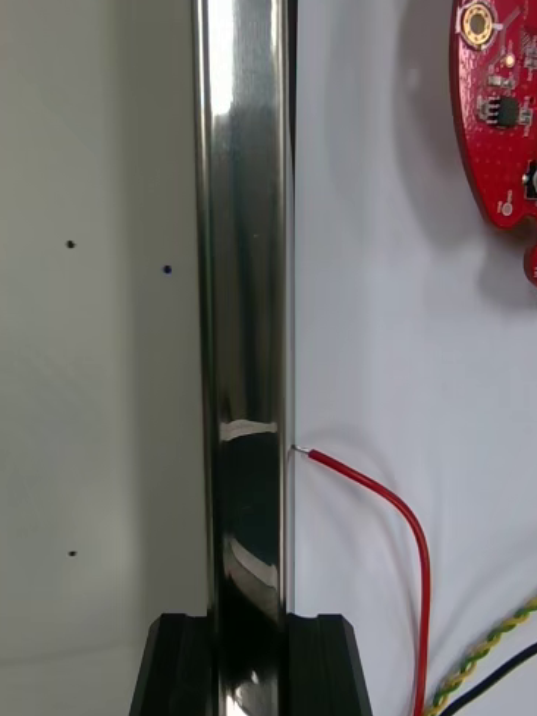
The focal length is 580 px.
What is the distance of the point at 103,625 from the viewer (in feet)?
0.475

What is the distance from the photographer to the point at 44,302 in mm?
125

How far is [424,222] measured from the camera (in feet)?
0.488

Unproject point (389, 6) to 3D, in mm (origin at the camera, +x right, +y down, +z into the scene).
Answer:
(28, -83, 135)

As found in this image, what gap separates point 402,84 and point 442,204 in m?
0.031

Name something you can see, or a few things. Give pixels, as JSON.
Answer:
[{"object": "red wire", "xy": [424, 568]}]

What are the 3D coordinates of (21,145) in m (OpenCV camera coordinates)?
(-0.051, -0.044, 0.117)

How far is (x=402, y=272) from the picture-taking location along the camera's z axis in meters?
0.150

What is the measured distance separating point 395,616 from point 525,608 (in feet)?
0.150

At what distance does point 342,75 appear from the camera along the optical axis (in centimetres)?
13.4

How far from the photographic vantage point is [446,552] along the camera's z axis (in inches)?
6.81

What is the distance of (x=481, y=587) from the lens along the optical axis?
7.06 inches

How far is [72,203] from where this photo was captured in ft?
0.400
